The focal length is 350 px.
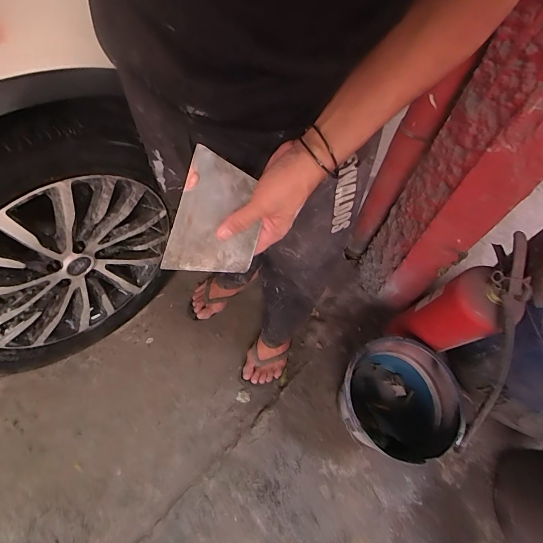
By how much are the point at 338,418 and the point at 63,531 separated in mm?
672

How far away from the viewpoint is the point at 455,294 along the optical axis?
648 millimetres

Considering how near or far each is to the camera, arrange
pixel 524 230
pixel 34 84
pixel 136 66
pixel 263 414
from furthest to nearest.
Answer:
pixel 524 230 → pixel 263 414 → pixel 34 84 → pixel 136 66

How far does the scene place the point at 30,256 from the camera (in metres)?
0.716

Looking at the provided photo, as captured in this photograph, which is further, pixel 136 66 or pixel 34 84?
pixel 34 84

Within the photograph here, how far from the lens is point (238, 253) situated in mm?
394

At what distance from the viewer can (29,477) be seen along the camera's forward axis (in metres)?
0.828

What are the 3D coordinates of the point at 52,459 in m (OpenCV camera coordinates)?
(-0.540, 0.463, 0.849)

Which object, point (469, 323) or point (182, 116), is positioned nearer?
point (182, 116)

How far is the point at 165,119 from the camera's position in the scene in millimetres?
444

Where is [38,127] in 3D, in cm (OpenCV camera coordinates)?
(-37.6, -23.3, 55.8)

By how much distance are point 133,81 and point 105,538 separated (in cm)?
91.0

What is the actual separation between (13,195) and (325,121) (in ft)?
1.776

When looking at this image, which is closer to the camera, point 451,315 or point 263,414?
point 451,315

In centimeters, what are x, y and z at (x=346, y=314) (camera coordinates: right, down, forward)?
(22.7, 13.0, 104.4)

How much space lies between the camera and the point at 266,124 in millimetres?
386

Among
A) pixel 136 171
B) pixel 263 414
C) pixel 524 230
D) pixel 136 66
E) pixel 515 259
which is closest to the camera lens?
pixel 136 66

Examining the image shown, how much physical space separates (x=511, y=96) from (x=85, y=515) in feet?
3.740

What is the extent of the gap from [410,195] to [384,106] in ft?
1.580

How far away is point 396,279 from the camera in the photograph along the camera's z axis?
884 millimetres

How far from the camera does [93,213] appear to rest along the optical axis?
0.727m

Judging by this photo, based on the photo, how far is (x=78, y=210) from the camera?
2.323ft

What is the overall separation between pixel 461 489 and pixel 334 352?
0.403 m
